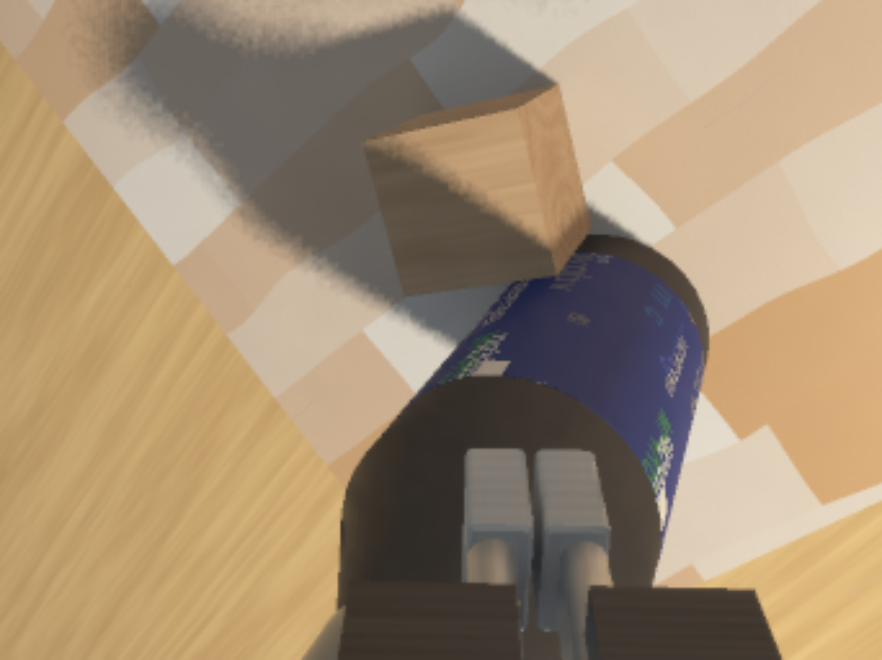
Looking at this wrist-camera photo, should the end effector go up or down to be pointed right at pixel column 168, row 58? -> up
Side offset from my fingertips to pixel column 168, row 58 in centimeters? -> left 9 centimetres
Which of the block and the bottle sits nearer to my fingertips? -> the bottle
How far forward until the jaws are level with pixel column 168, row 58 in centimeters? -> roughly 16 centimetres
